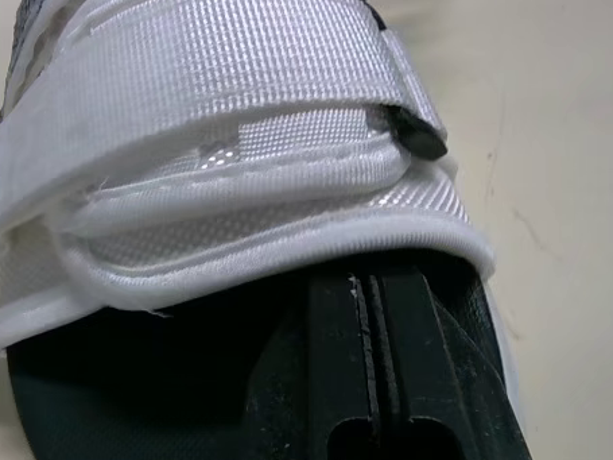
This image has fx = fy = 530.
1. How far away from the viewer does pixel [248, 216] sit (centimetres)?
7.7
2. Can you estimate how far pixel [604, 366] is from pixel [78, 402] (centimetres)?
9.7
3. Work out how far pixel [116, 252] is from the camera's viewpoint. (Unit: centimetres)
8.3
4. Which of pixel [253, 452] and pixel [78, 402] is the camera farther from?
pixel [78, 402]
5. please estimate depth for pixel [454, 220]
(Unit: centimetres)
8.4
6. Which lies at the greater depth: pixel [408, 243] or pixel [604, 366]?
pixel [604, 366]
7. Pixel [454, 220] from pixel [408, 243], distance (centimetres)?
1.1
